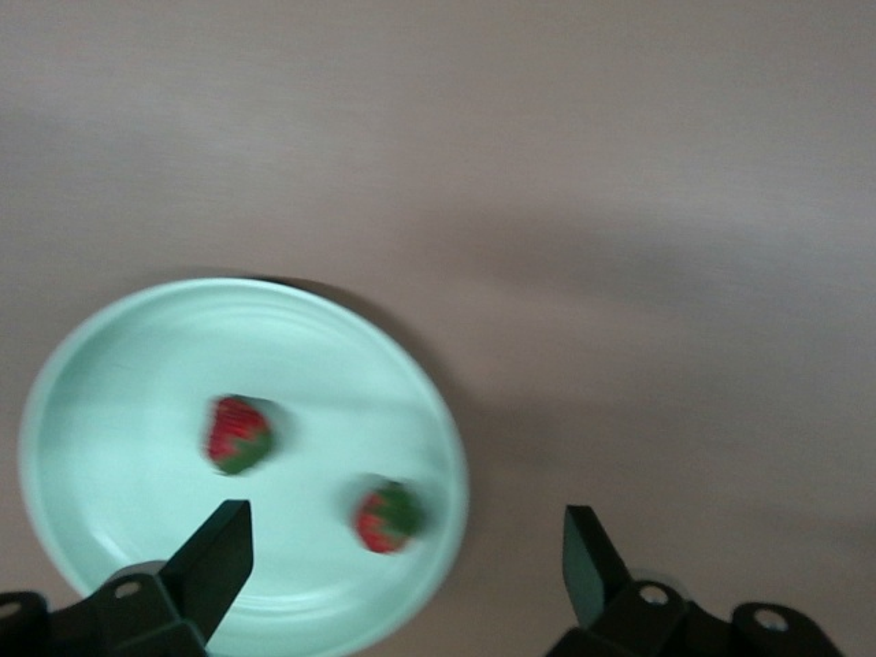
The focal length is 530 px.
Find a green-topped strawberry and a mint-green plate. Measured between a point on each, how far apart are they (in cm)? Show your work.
Green-topped strawberry: at (390, 512), depth ≈ 24.5 cm
Mint-green plate: at (119, 479), depth ≈ 25.9 cm
Offset in the image plane ≈ 13.6 cm
Depth offset = 25.9 − 24.5 = 1.4 cm
Distance = √(offset in the image plane² + depth offset²) = √(13.6² + 1.4²) = 13.7 cm
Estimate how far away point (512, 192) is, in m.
0.235
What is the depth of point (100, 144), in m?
0.228
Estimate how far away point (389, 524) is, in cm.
24.2
